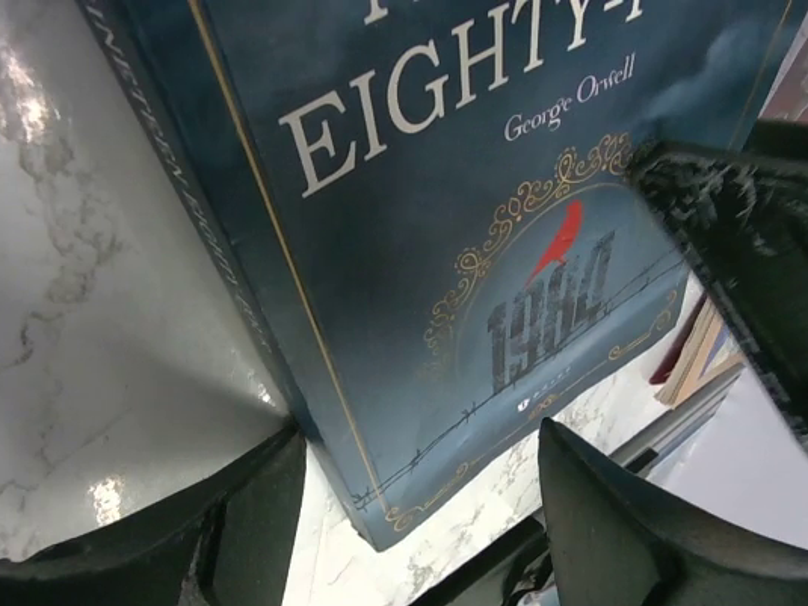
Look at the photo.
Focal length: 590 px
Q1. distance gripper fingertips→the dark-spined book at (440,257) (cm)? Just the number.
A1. 5.0

